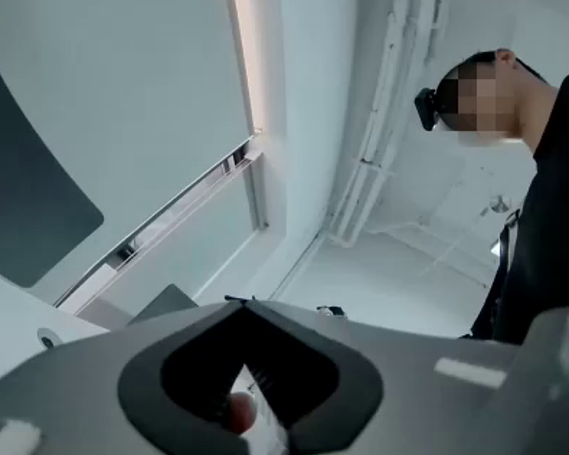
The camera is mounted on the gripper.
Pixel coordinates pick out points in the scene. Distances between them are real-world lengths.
How far do you reckon point x=300, y=223 is from point x=271, y=223? about 0.36 m
How far do you reckon point x=108, y=317 is from point x=376, y=127? about 2.20 m
How far do you reckon point x=359, y=298 is from point x=205, y=272? about 2.09 m
